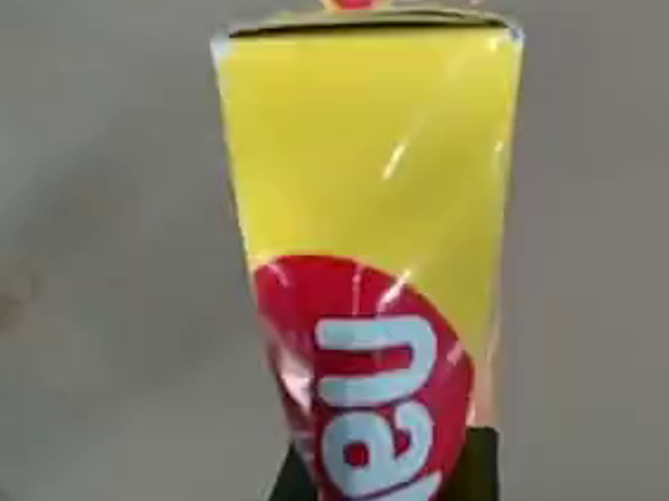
Which sits in front relative to the camera, the point at (634, 164) or the point at (119, 492)?
=> the point at (634, 164)
Along the viewing direction, how far away is the point at (57, 464)? A rough figure will do.
=> 66 cm
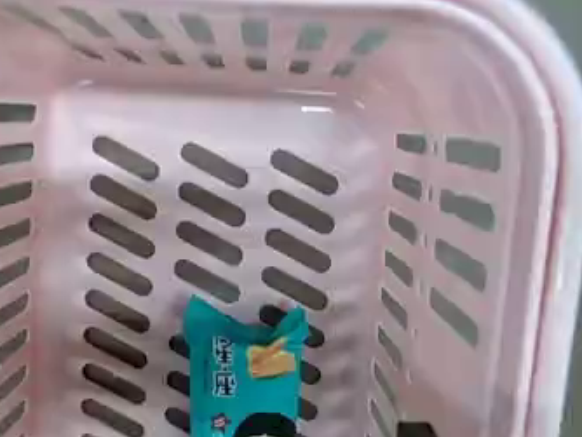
Which sits in front relative to the camera, the point at (448, 7) or the point at (433, 340)?
=> the point at (448, 7)
Along the viewing direction, how far away is the point at (7, 72)? A rough figure will do.
=> 24 cm
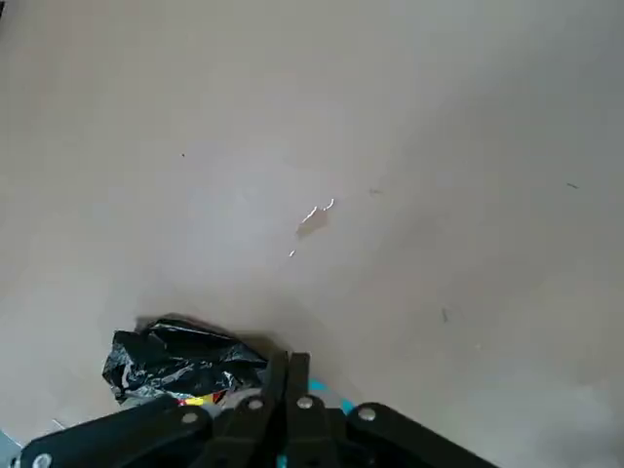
Which sits in front relative to the camera, the point at (203, 393) or the point at (515, 19)?
=> the point at (515, 19)
Along the viewing direction, how far away is the point at (445, 124)? A rough figure will do.
=> 40 cm
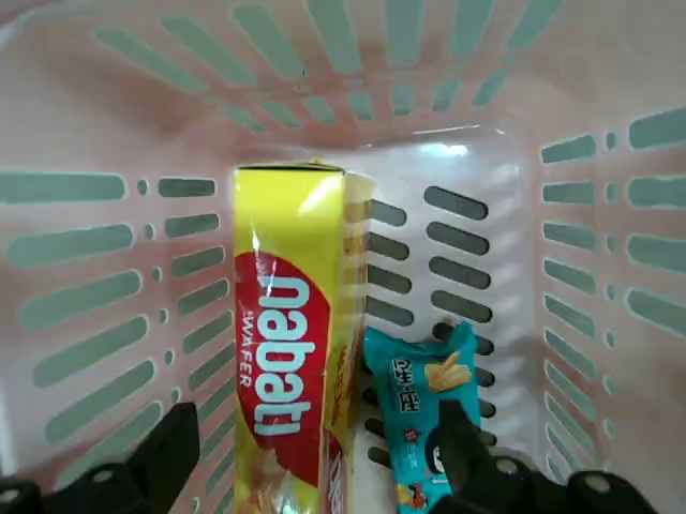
Which sits in front relative to the camera, the point at (282, 428) or the point at (229, 39)?
=> the point at (229, 39)
Along the viewing direction, how far away is the point at (415, 392)? A rough figure will do.
=> 19 cm
